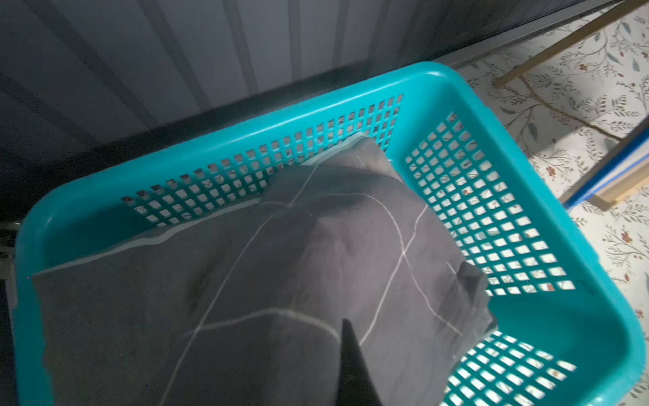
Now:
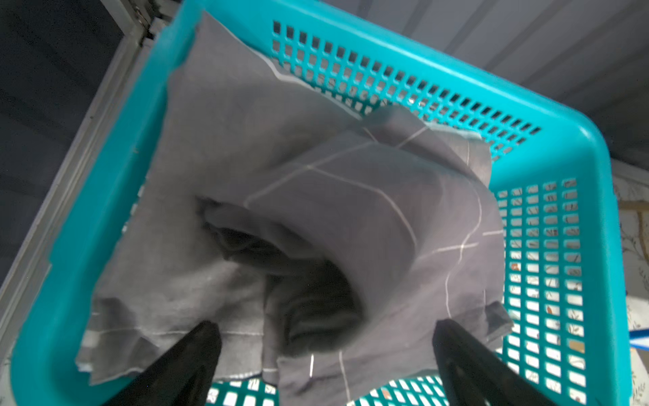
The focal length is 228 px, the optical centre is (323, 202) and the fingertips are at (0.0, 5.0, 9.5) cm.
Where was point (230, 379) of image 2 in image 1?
out of view
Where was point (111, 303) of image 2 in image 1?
out of view
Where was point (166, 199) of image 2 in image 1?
out of view
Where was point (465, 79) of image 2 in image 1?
[316, 112]
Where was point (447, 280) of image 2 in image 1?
[417, 284]
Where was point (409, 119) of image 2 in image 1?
[294, 173]
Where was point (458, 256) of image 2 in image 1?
[406, 264]
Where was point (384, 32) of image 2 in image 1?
[220, 134]
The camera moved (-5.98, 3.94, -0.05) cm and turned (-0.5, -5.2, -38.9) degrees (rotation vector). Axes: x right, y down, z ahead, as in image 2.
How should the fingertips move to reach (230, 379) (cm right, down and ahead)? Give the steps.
In image 1: out of view, so can't triangulate
Depth ~ 12.0 cm
Right of the camera ~ -4.9 cm
Down from the camera ~ 8.8 cm
From the fingertips = (right, down, depth) - fingertips = (-4.9, 8.8, 12.0) - (0.0, 5.0, 9.5) = (-4.9, 3.8, 2.5) cm
Would closing now pinch that exact spot? no
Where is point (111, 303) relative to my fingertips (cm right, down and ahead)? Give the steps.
In image 1: out of view, so can't triangulate
Depth ~ 11.0 cm
Right of the camera ~ -10.3 cm
Down from the camera ~ 4.6 cm
From the fingertips = (right, down, depth) - fingertips = (-10.3, 4.6, 11.0) - (0.0, 5.0, 9.5) = (-10.3, -0.4, 1.5) cm
Would closing now pinch that exact spot? no
